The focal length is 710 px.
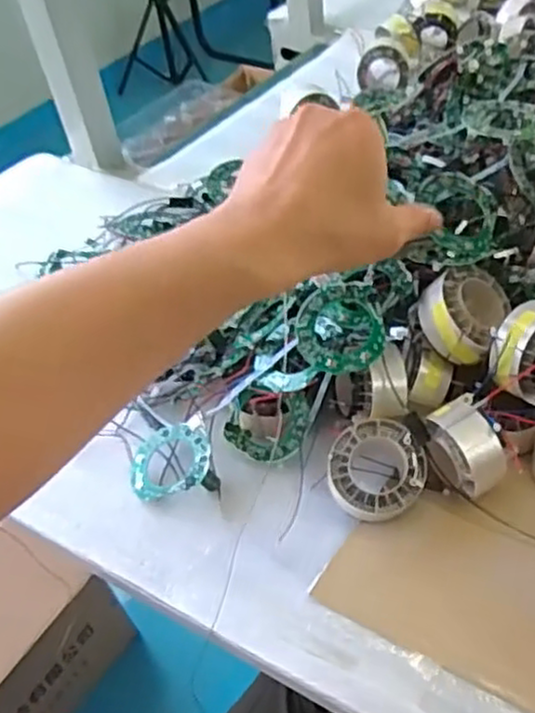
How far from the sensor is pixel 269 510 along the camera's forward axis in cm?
50.4

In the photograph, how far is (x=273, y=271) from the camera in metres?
0.388

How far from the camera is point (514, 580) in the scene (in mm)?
437

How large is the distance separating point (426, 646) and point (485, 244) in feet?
0.943

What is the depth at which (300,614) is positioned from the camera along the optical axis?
1.446 ft

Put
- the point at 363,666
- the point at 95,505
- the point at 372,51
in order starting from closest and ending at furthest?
1. the point at 363,666
2. the point at 95,505
3. the point at 372,51

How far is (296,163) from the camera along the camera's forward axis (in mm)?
408

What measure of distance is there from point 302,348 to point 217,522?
0.139 m

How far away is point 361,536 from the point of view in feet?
1.566

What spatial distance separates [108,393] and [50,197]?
22.84 inches

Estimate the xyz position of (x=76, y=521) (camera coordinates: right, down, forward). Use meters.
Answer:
(-0.138, 0.127, 0.524)

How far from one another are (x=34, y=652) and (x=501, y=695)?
0.833 meters

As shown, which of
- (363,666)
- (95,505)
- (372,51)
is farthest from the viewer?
(372,51)

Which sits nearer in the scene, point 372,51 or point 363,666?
point 363,666

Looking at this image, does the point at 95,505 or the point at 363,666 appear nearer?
the point at 363,666

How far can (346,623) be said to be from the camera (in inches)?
17.08

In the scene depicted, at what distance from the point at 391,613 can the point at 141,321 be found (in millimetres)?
241

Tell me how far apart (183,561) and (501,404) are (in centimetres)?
25.3

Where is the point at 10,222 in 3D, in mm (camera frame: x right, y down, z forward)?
(-284, -138, 879)

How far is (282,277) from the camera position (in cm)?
39.1

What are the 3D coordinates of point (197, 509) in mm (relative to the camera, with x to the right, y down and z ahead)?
(-49, 116, 511)

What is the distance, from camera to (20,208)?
0.886 metres
